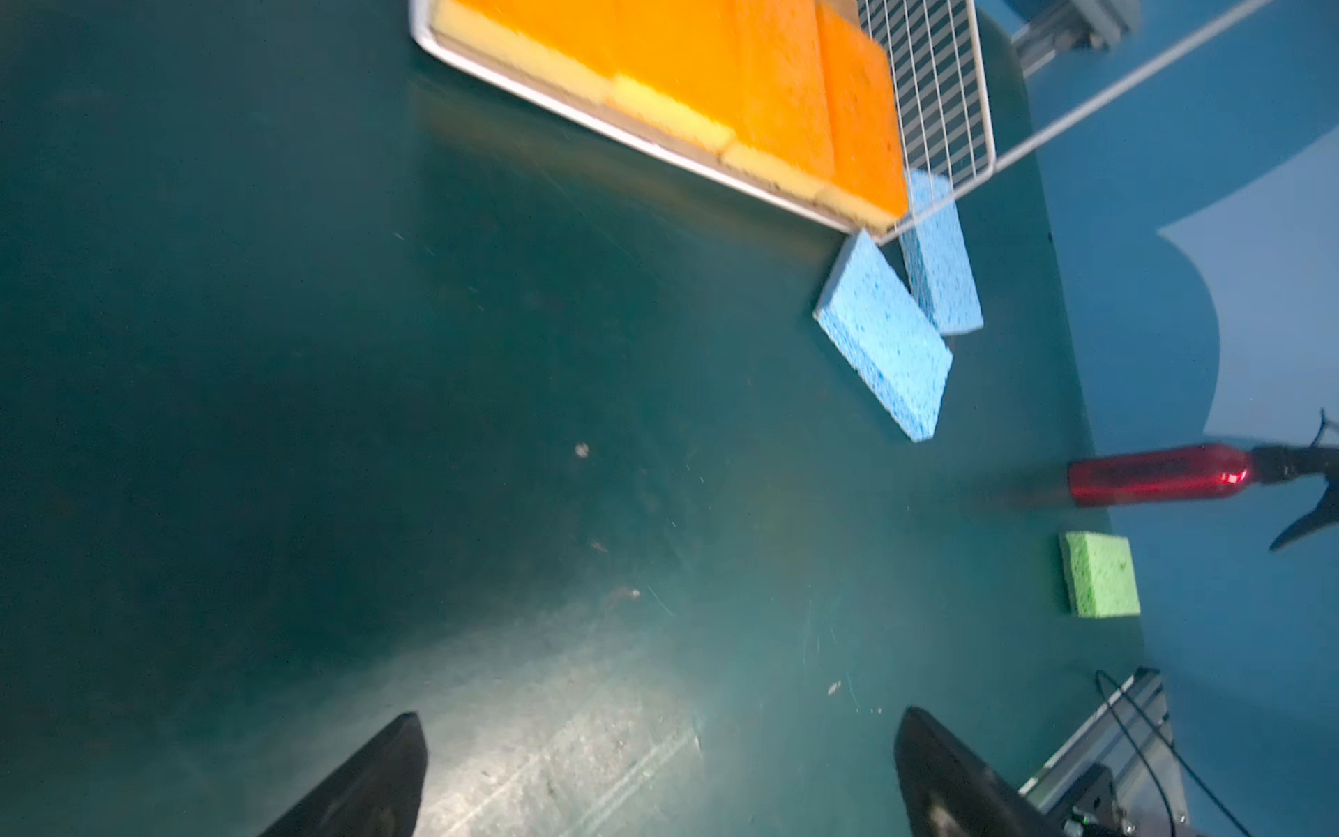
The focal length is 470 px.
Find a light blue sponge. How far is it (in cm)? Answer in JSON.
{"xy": [867, 312], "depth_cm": 29.6}
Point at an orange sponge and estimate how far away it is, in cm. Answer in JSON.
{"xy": [867, 193], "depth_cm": 27.6}
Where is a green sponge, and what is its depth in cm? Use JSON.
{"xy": [1099, 565], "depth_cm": 42.5}
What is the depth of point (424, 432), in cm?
16.6
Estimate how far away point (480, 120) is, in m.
0.191
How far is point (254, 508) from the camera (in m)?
0.139
